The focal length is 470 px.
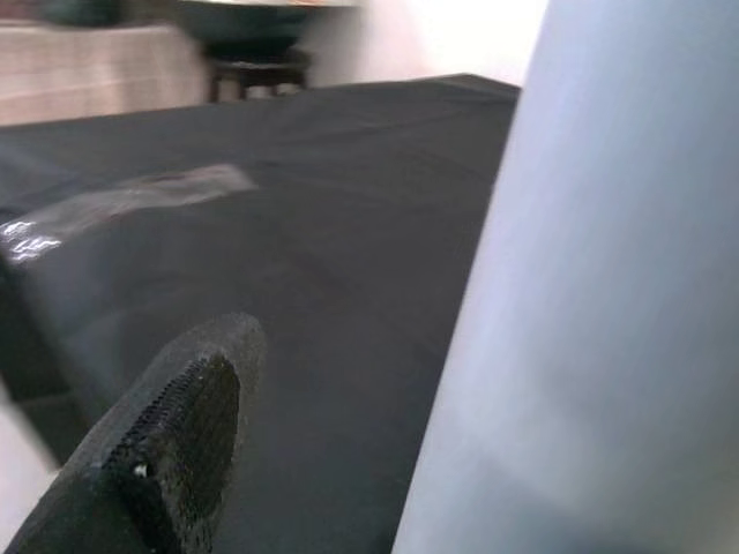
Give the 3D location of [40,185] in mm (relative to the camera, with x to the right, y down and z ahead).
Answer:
(-258, -68, 366)

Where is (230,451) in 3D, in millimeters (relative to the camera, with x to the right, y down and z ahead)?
(-23, 30, 77)

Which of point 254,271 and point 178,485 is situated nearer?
point 178,485

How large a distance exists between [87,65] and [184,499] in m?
1.060

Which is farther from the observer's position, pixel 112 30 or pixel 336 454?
pixel 112 30

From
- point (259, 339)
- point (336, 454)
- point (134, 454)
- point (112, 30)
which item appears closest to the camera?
point (134, 454)

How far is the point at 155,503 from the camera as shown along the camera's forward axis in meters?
0.061

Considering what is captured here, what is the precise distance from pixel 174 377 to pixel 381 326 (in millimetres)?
192

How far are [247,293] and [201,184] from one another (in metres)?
0.158

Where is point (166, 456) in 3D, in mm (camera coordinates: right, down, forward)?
(-27, 25, 62)

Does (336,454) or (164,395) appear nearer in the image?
(164,395)

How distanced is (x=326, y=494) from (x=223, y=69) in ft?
3.065

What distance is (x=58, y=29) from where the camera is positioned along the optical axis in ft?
2.775

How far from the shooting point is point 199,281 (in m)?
0.280

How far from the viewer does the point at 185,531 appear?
0.065 m

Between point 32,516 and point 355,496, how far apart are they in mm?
140

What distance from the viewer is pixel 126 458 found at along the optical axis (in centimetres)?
6.0

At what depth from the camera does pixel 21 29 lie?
32.32 inches

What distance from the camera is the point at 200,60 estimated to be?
948 millimetres

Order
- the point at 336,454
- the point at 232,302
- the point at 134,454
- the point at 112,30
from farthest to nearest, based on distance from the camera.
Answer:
the point at 112,30 → the point at 232,302 → the point at 336,454 → the point at 134,454

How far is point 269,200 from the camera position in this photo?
1.222 ft

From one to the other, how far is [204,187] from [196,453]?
0.346 meters

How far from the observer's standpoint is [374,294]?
0.283 meters
